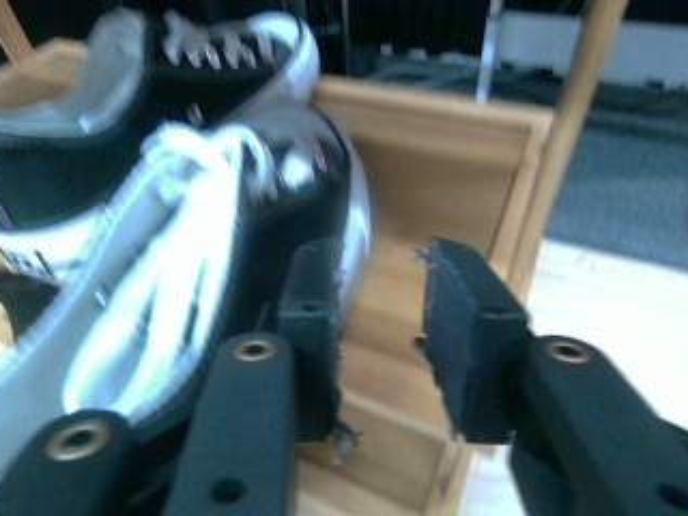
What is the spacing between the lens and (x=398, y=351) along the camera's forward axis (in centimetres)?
18.8

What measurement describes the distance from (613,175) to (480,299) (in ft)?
5.43

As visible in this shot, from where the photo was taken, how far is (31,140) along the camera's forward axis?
0.19 m

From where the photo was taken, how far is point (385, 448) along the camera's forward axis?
34.4cm

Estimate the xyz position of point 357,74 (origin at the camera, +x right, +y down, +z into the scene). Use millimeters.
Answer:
(56, -752, 1907)

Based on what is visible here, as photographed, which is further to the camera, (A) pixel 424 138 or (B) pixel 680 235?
(B) pixel 680 235

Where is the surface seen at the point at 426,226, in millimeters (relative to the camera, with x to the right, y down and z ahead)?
(42, -16, 240)

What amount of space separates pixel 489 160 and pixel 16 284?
0.32 metres

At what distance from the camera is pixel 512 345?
7.4 cm

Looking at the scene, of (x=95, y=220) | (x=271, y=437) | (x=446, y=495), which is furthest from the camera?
(x=446, y=495)

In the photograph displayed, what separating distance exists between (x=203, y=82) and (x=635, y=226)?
1393 millimetres

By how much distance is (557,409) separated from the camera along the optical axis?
0.06 meters

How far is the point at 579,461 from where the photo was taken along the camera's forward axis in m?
0.05

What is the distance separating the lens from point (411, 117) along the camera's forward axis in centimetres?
31.4

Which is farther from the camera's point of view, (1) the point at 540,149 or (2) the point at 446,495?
(2) the point at 446,495

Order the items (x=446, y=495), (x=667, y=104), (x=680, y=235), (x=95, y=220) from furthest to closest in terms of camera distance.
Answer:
(x=667, y=104) → (x=680, y=235) → (x=446, y=495) → (x=95, y=220)

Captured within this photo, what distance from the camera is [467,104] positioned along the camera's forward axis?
31.8cm

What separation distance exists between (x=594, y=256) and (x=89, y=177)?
44.7 centimetres

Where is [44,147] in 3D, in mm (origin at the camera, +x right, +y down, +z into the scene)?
(-123, -46, 189)

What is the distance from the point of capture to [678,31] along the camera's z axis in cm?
131.8

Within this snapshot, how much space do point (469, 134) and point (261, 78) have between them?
0.14 metres

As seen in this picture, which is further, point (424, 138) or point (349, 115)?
point (349, 115)

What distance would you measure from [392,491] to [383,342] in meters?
0.18
